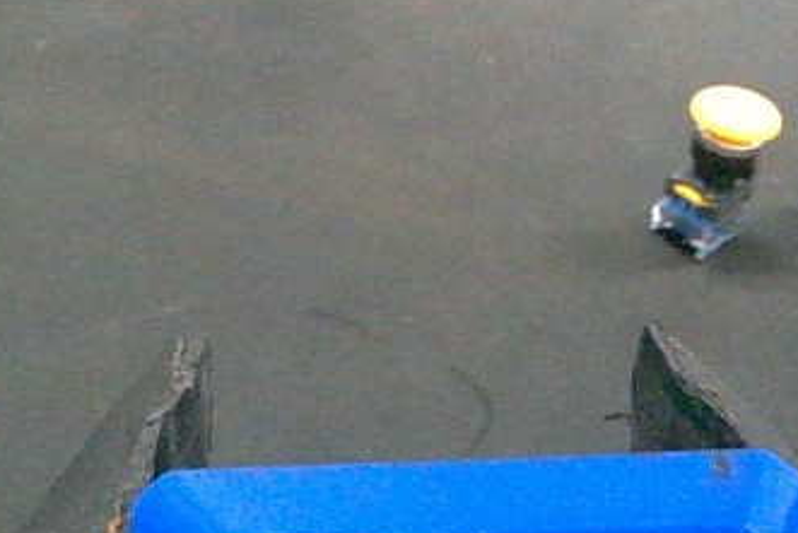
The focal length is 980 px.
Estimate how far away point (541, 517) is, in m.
0.063
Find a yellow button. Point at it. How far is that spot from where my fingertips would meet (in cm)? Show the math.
Where the fingertips would meet: at (422, 385), depth ≈ 10.0 cm
Yellow button: at (736, 116), depth ≈ 44.1 cm
Forward = object depth − fingertip depth = 44.1 − 10.0 = 34.1 cm
Right of the fingertips ≈ 17.2 cm
Down from the fingertips ≈ -4.5 cm
Total distance = √(forward² + right² + down²) = √(34.1² + 17.2² + (-4.5)²) = 38.5 cm
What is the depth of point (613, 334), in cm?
43.5
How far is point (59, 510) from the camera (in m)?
0.071
